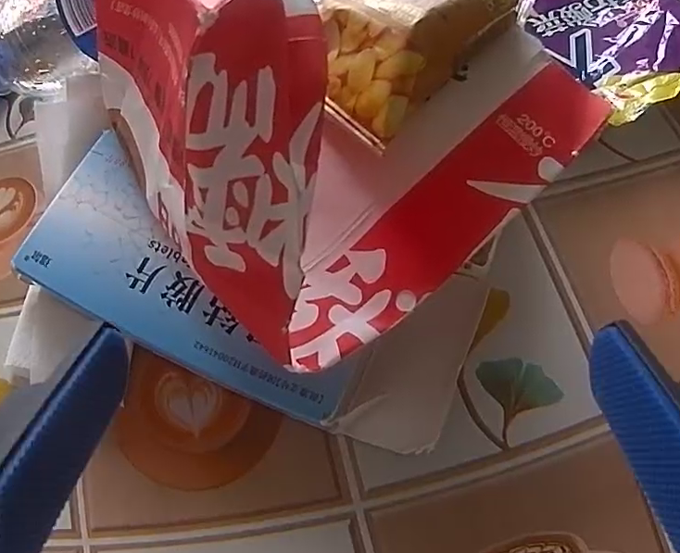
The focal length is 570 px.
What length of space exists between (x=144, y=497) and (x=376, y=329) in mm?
102

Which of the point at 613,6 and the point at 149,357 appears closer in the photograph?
the point at 149,357

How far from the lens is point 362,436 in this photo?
0.18 meters

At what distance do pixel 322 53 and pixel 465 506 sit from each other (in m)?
0.14

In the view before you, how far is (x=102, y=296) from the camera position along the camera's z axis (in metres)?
0.18

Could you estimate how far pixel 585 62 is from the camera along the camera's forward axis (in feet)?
0.83

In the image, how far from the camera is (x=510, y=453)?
0.18 metres

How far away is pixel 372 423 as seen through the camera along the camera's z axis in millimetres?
172

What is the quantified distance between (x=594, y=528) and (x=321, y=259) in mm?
126

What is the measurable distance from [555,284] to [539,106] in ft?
0.25

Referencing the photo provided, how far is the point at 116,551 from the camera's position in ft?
0.55

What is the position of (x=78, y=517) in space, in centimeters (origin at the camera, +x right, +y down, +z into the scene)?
(-9.1, 8.8, 17.4)

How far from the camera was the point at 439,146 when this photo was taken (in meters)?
0.16

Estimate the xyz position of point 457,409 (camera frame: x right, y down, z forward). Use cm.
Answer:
(3.9, 4.6, 18.7)

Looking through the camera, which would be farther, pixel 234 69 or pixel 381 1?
pixel 381 1

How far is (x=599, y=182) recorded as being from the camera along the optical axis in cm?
22.6

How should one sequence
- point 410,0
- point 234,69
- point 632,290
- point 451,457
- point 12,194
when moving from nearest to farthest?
point 234,69 → point 410,0 → point 451,457 → point 632,290 → point 12,194

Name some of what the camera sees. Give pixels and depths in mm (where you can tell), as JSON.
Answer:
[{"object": "red paper bag", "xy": [243, 144], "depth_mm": 119}, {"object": "yellow snack box", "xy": [409, 33], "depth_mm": 145}, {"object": "clear plastic bottle", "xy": [30, 33]}, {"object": "blue tablet box", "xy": [132, 283], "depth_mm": 178}]
